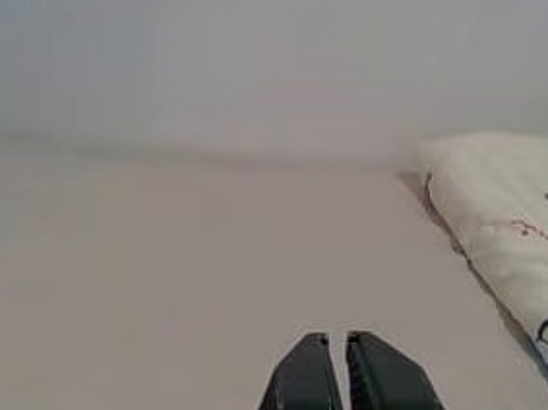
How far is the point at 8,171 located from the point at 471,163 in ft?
1.856

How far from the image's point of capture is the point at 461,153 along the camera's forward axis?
1011 mm

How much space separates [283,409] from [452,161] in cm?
94.5

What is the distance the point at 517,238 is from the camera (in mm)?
851

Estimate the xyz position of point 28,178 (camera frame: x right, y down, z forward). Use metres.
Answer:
(-0.289, -0.030, 0.921)

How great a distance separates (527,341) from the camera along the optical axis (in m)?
0.778

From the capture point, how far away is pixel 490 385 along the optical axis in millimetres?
709

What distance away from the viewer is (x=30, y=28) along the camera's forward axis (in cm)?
95.3

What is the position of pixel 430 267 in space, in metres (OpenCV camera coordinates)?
(0.176, 0.072, 0.879)

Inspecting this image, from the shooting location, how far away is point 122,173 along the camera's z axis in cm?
97.1

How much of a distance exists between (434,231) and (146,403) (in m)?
0.466

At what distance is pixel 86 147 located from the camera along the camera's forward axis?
3.363ft

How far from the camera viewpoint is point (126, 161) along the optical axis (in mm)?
1002

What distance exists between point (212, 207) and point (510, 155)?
0.390 meters

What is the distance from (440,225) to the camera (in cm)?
97.4

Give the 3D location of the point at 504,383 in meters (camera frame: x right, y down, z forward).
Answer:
(0.213, 0.166, 0.714)
